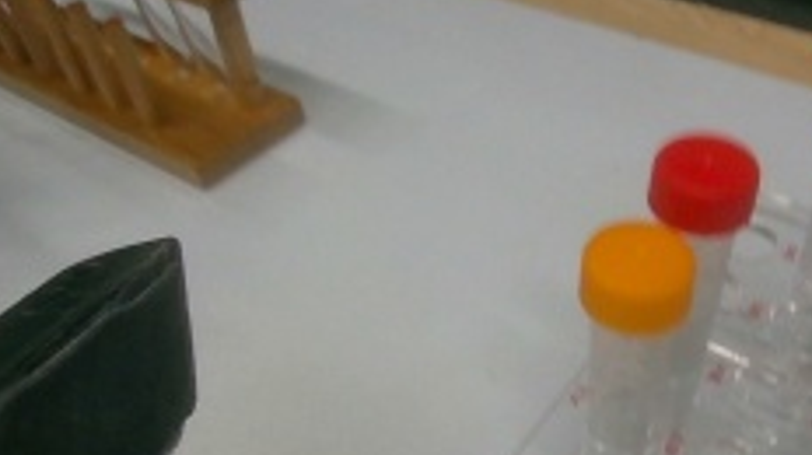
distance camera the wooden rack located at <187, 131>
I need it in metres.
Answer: ~0.366 metres
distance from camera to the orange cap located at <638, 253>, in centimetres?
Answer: ~13.8 centimetres
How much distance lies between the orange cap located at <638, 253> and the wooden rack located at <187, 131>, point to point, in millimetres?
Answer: ~289 millimetres
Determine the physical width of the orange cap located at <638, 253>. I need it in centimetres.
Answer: ~2.0 centimetres
